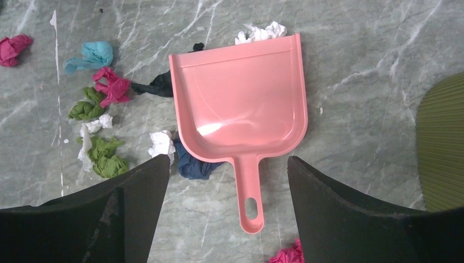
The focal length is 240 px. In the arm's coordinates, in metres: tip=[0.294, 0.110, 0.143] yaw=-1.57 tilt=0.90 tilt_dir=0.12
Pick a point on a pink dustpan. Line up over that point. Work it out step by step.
Pink dustpan: at (241, 99)
Where the gripper would land: (247, 149)
Error right in the picture ~ -0.008 m
Error up in the picture ~ 0.057 m
Picture right, in the arm's axes = (cos(yaw), sin(yaw)) = (cos(-1.57), sin(-1.57)) = (0.001, -1.000)
Picture up, in the arm's axes = (-sin(yaw), cos(yaw)) = (1.000, 0.001)
Move = error right * picture right + error up * picture up = -0.008 * (0.001, -1.000) + 0.057 * (1.000, 0.001) = (0.057, 0.008) m
New position = tip + move = (0.294, 0.110) + (0.057, 0.008) = (0.351, 0.118) m
Length of the move = sqrt(0.057**2 + 0.008**2) = 0.058 m
Lined up before the move (within 0.02 m)? 0.058 >= 0.02, so no
